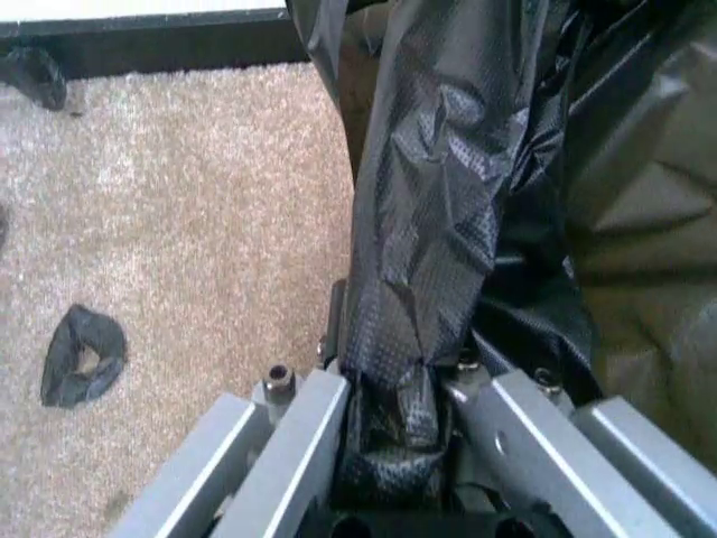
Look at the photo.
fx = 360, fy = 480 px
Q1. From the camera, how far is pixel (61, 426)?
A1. About 291 mm.

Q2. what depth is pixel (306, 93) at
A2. The depth is 391 mm.

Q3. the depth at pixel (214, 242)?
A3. About 341 mm.

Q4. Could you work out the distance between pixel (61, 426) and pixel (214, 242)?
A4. I get 164 mm.

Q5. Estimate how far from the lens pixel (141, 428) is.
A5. Approximately 296 mm.

